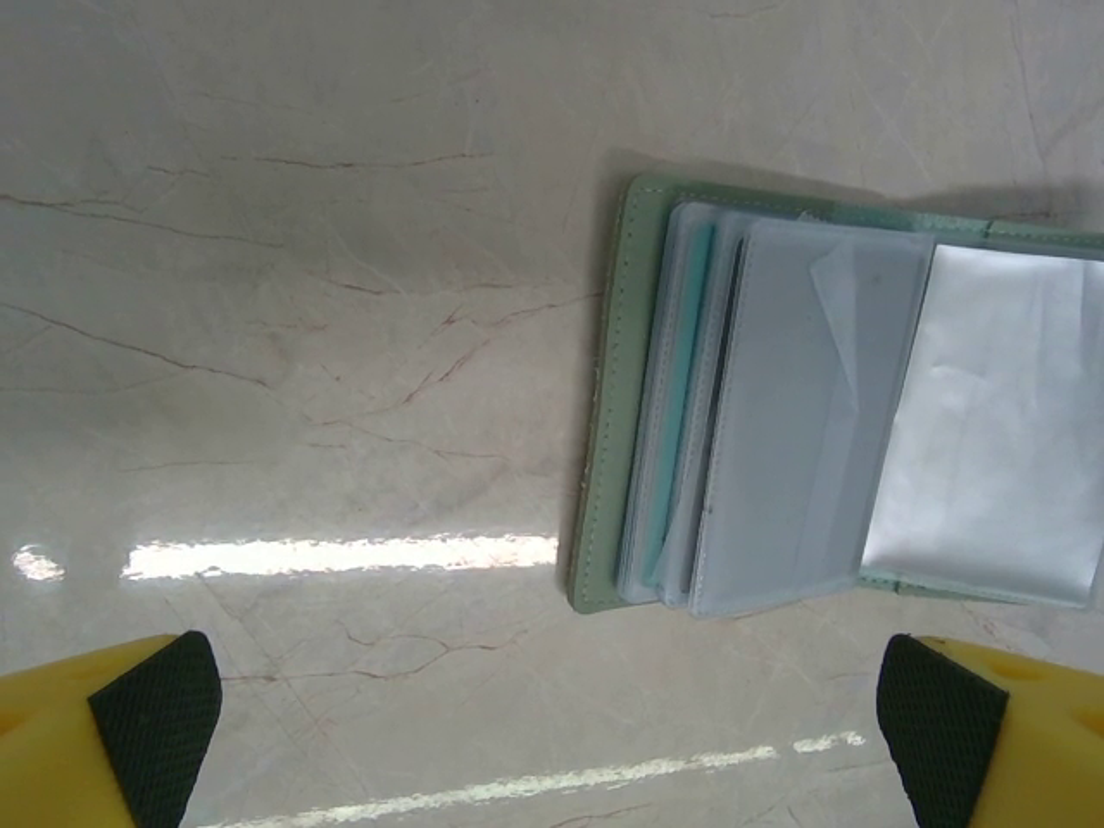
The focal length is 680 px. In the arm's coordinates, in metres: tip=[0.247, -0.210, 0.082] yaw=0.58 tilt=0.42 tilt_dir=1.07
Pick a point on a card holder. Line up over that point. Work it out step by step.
Card holder: at (811, 433)
Where the gripper would land: (438, 503)
Offset right in the picture ≈ 0.088 m
Offset up in the picture ≈ 0.012 m
Picture right, in the arm's axes = (cos(yaw), sin(yaw)) = (cos(0.58), sin(0.58)) = (0.836, 0.548)
Picture up, in the arm's axes = (-sin(yaw), cos(yaw)) = (-0.548, 0.836)
Move = offset right * picture right + offset up * picture up = 0.088 * (0.836, 0.548) + 0.012 * (-0.548, 0.836) = (0.067, 0.058) m
New position = tip + move = (0.247, -0.210) + (0.067, 0.058) = (0.314, -0.152) m
Length of the move = sqrt(0.067^2 + 0.058^2) = 0.089 m
Lined up before moving (within 0.02 m)? 0.089 >= 0.02, so no
